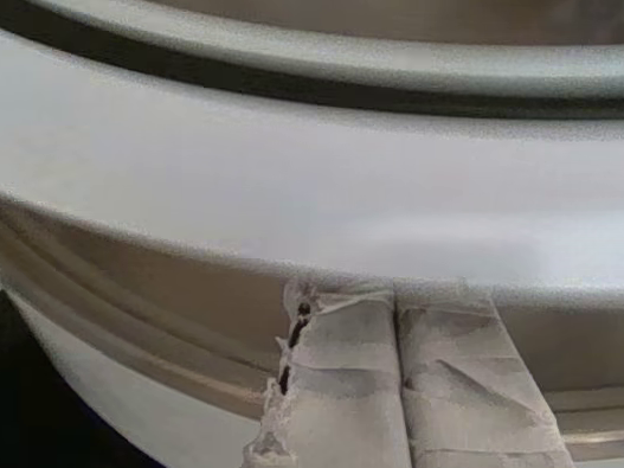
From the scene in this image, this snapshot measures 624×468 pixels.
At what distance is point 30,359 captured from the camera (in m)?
0.264

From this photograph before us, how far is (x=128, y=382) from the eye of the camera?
16.1 centimetres

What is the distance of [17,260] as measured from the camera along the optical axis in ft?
0.502

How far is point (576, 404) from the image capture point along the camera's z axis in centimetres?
14.0

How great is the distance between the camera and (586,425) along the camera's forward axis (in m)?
0.138

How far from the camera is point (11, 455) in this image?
0.246m

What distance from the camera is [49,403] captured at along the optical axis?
25.5 centimetres

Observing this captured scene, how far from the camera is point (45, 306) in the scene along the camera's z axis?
0.491ft
